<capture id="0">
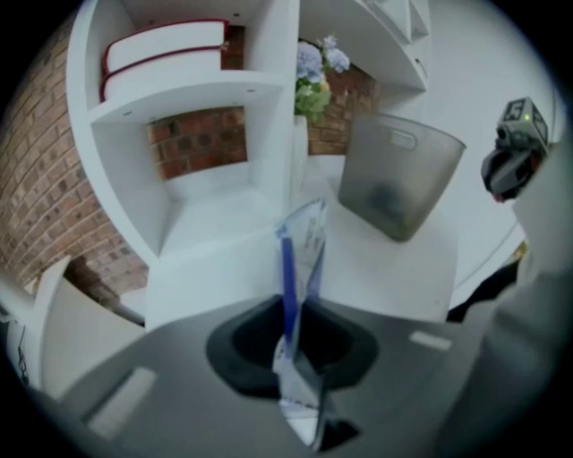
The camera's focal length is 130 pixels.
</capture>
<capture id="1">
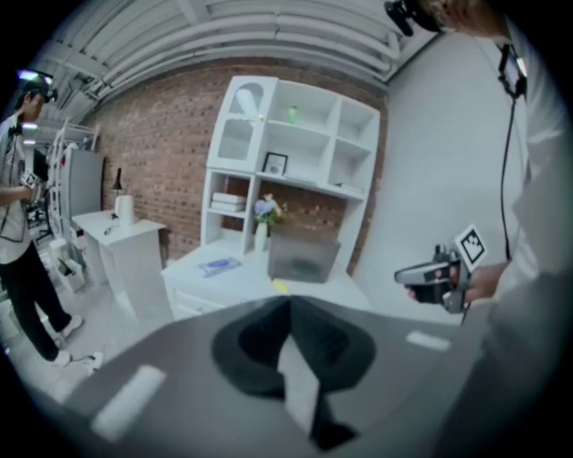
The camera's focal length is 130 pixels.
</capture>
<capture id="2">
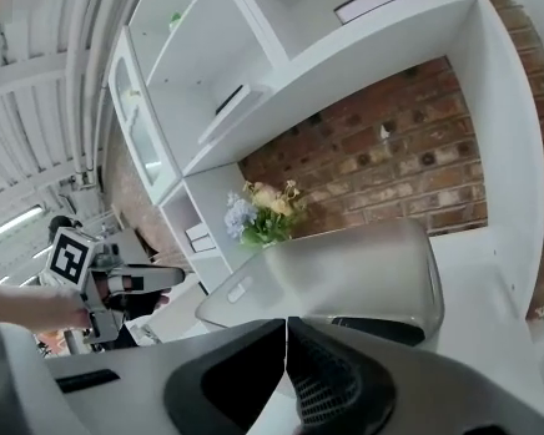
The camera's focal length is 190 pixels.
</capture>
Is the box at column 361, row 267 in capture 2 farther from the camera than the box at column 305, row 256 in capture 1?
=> no
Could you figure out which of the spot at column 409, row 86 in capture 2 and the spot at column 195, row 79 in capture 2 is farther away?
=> the spot at column 195, row 79 in capture 2
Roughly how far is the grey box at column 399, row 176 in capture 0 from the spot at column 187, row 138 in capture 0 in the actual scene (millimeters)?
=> 560 mm
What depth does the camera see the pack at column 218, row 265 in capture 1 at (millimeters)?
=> 613 mm
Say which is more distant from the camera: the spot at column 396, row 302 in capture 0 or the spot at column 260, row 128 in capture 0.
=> the spot at column 260, row 128 in capture 0
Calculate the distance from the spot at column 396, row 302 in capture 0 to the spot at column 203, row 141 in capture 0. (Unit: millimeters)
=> 612 mm
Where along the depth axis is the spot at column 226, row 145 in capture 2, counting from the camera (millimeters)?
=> 440 mm
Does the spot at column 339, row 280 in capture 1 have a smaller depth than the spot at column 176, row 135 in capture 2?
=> no
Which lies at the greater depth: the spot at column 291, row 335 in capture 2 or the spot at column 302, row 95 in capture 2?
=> the spot at column 302, row 95 in capture 2
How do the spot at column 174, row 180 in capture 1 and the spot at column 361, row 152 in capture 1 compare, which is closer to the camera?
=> the spot at column 361, row 152 in capture 1
